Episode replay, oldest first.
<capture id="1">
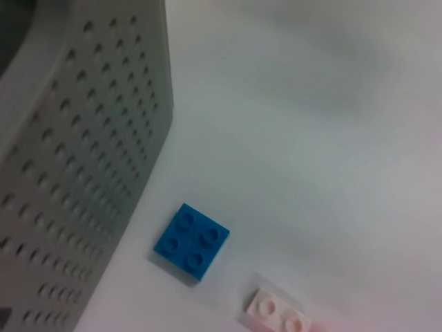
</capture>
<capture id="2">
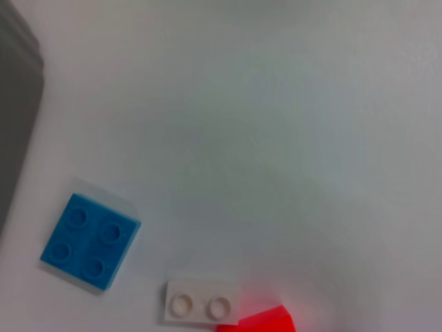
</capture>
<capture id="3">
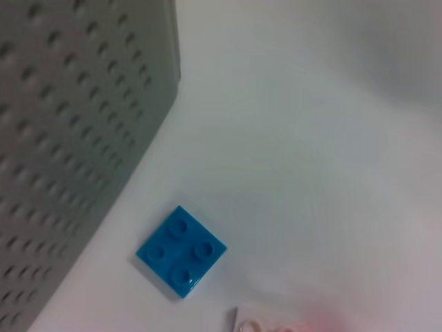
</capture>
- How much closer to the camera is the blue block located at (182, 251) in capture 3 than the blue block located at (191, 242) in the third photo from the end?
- 3.3 centimetres
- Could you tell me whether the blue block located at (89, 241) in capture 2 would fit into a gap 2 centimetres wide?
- no
